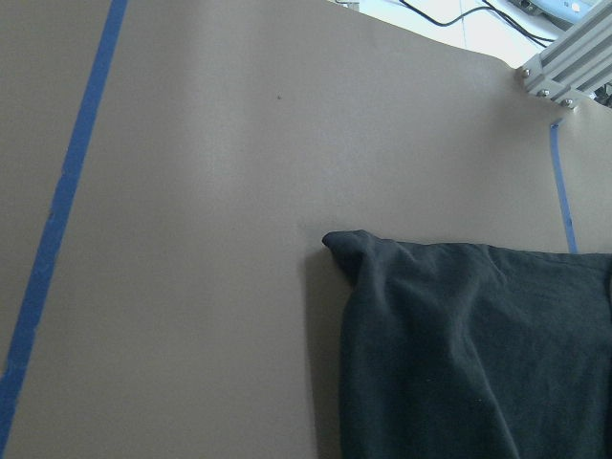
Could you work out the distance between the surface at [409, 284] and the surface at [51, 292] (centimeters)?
21.3 cm.
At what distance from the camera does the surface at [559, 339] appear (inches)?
13.7 in.
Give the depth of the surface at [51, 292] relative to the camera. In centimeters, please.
23.2 cm.
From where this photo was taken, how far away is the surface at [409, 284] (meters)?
0.299 m.
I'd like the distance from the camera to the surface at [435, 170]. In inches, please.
14.4 in.
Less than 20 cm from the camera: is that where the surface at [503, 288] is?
No.
